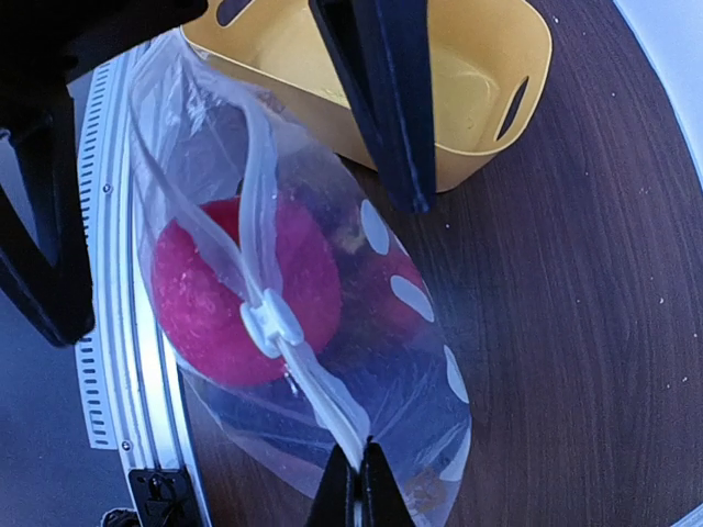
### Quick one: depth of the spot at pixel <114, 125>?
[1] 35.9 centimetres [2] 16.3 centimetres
[1] 35.9 centimetres

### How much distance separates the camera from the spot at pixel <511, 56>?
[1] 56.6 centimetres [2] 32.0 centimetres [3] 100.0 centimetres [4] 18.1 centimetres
[2] 32.0 centimetres

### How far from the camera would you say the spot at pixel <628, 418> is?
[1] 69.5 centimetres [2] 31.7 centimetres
[2] 31.7 centimetres

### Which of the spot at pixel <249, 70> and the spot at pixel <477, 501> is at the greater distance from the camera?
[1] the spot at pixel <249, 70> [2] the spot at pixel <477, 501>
[2] the spot at pixel <477, 501>

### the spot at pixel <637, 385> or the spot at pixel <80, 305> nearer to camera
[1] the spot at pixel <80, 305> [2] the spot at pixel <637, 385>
[1] the spot at pixel <80, 305>

